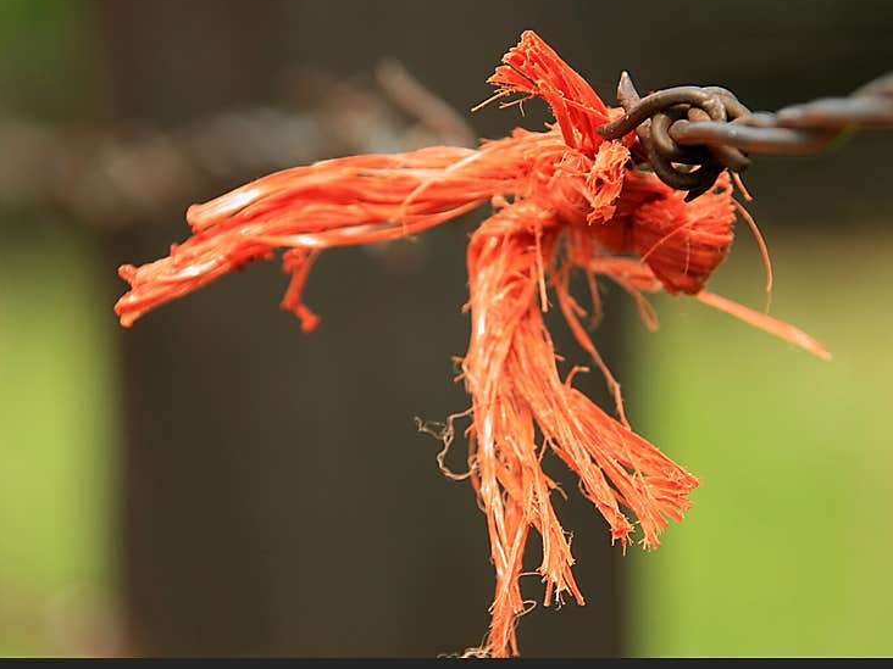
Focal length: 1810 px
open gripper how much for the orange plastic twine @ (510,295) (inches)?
~2.2 in
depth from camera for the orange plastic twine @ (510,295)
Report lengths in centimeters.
~19.3 cm
